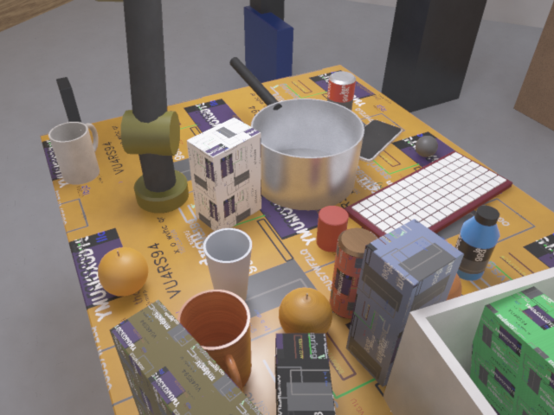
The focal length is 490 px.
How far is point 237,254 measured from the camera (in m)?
0.697

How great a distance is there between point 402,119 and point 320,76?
0.896 ft

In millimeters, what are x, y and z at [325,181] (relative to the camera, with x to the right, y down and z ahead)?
(81, -44, 832)

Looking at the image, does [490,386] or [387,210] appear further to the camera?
[387,210]

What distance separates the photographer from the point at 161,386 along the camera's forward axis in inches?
16.05

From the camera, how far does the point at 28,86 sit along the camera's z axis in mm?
2524

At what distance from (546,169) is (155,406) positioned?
78.94 inches

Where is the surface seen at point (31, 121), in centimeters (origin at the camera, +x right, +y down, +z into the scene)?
(-116.3, -40.9, 225.3)

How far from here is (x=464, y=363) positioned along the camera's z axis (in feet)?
1.975

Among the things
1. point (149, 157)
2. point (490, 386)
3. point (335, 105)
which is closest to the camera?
point (490, 386)

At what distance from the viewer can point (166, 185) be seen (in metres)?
0.844

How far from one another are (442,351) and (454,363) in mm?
14

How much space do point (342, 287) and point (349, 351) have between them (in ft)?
0.281

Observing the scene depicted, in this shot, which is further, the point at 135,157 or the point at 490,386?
the point at 135,157

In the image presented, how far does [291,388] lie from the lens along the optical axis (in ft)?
1.742

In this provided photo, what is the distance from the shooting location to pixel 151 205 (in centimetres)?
84.1

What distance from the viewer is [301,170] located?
0.810 metres

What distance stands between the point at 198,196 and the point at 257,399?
1.135ft

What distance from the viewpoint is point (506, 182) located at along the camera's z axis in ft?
3.005

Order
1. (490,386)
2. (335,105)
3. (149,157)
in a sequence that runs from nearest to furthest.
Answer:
(490,386) < (149,157) < (335,105)

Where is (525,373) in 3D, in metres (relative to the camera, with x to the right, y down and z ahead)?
(0.244, 0.163, 0.492)

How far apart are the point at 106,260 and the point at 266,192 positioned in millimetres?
317
